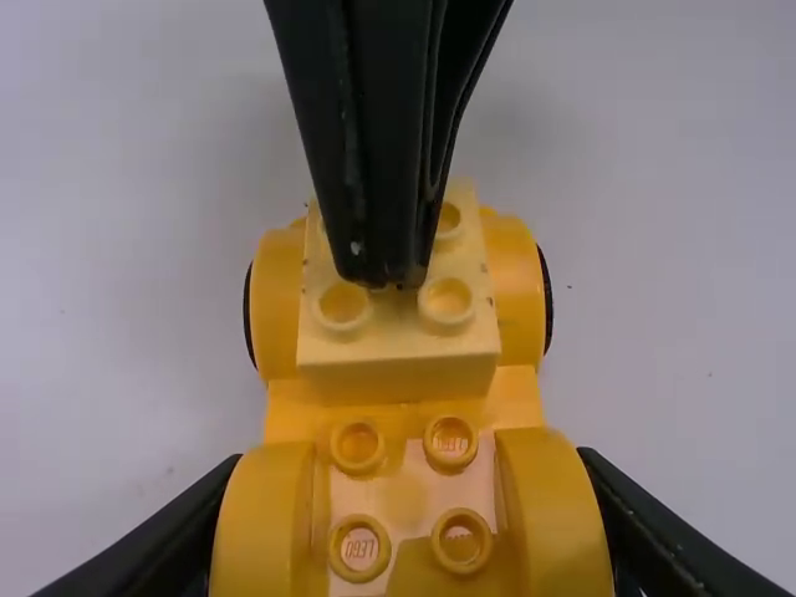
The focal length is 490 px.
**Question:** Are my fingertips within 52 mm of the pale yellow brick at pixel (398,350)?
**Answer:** yep

